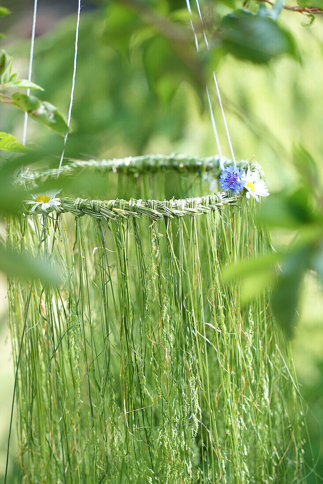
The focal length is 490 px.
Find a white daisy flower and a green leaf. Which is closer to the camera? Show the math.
White daisy flower: pixel (45, 201), depth ≈ 60.9 cm
Green leaf: pixel (290, 288), depth ≈ 40.1 cm
Compare the depths: 40.1 < 60.9
Answer: green leaf
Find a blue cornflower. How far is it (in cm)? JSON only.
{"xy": [232, 178], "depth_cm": 64.8}
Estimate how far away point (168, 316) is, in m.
0.586
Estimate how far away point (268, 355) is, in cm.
72.7
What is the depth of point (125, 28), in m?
0.825
